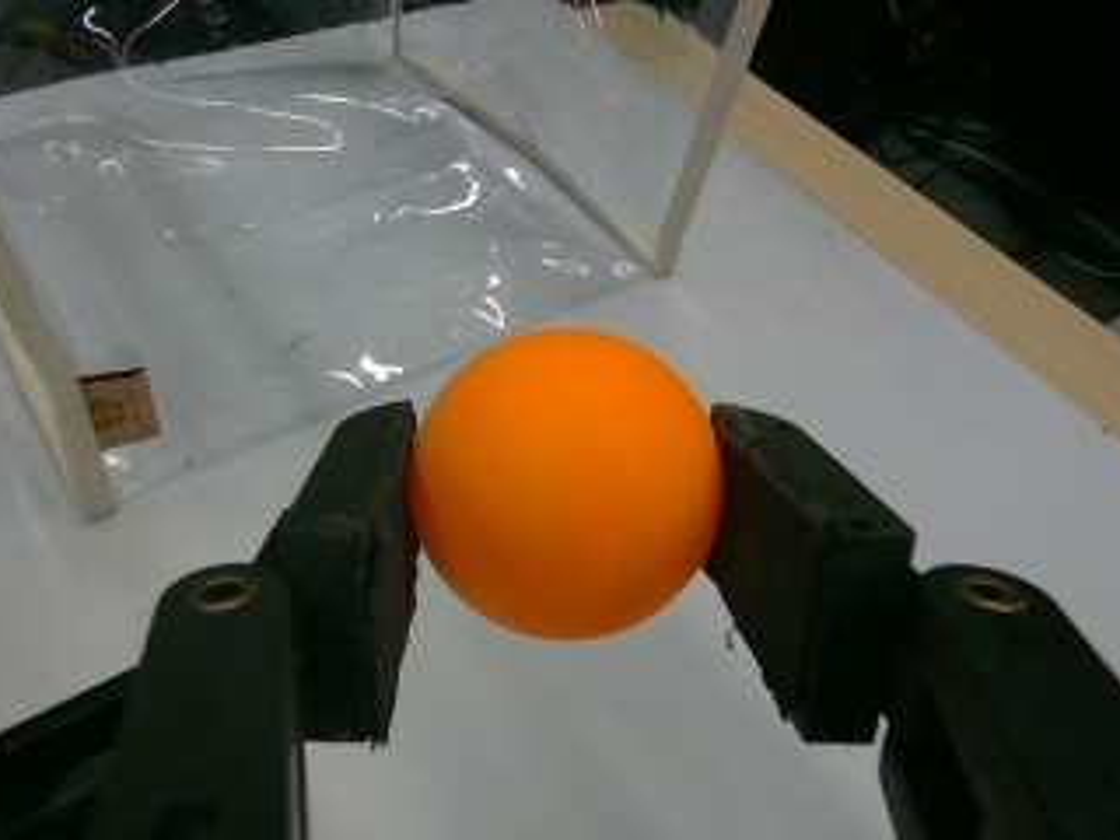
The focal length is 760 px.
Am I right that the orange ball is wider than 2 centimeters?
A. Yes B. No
A. Yes
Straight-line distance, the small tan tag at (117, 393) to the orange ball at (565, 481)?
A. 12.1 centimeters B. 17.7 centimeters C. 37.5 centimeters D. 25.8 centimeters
B. 17.7 centimeters
